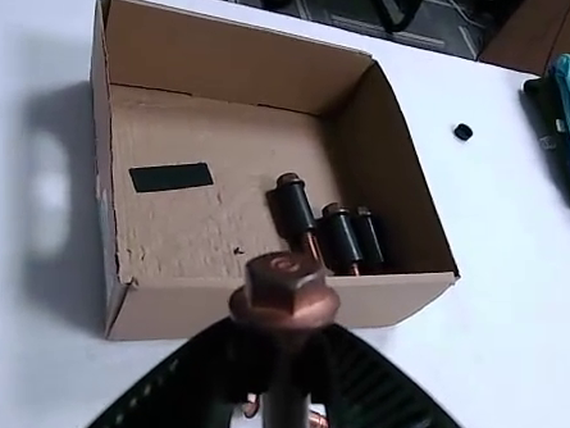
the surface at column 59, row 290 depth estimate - 12.1 inches.
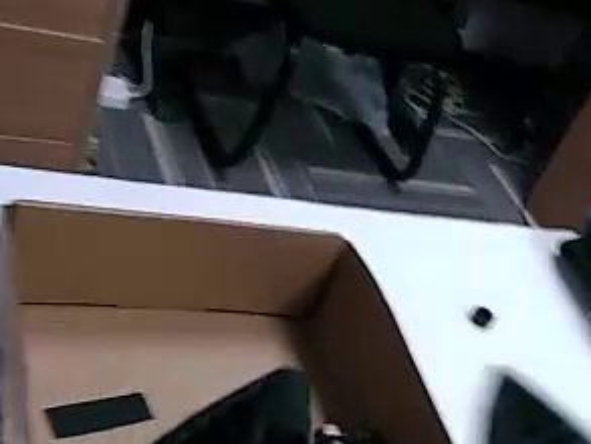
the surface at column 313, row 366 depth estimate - 20.9 inches.
